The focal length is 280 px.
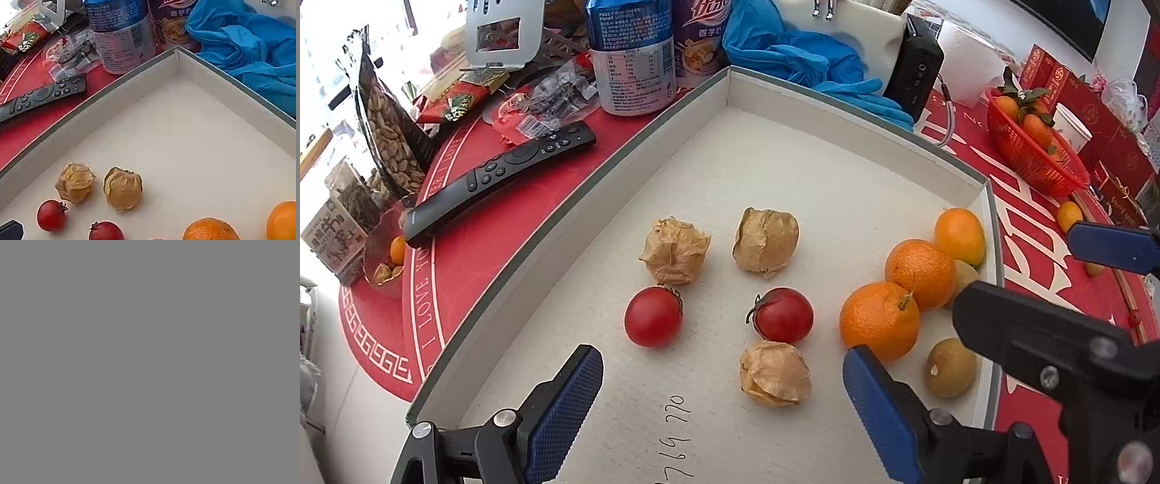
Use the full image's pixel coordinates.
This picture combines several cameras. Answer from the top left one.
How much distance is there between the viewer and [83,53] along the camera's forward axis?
34.4 centimetres

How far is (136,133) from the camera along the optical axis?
0.814 feet

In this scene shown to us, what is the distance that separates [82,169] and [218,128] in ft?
0.380

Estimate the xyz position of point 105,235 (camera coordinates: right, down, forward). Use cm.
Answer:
(-3.0, 7.1, 16.9)

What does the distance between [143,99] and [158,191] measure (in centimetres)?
10.2

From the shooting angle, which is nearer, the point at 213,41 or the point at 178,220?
the point at 178,220

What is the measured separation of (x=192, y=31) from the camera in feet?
0.886

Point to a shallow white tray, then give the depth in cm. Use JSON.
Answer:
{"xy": [194, 144], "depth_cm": 22.6}

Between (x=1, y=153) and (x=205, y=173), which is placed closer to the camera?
(x=205, y=173)

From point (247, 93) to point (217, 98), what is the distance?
0.040m

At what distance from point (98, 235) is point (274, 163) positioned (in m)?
0.139

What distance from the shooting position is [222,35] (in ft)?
0.834

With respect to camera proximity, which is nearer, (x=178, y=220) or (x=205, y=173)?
(x=178, y=220)

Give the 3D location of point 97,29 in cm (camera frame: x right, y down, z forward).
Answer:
(-5.6, -9.3, 27.7)

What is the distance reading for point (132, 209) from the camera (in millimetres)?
200

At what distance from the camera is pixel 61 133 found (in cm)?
24.1

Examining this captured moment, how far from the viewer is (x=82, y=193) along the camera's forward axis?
0.202 m

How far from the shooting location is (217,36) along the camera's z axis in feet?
0.845
